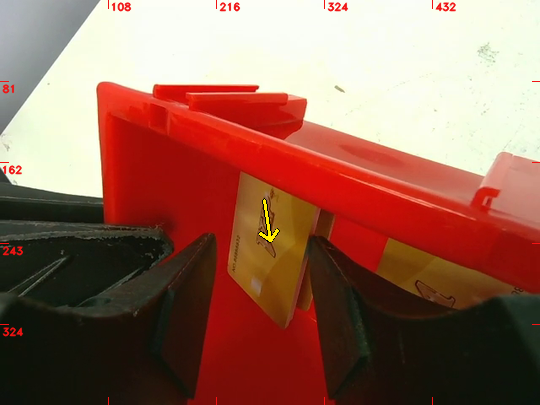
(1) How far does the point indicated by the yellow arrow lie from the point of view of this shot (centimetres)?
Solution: 15.2 cm
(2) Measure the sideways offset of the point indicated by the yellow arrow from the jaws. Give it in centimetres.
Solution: 0.4 cm to the right
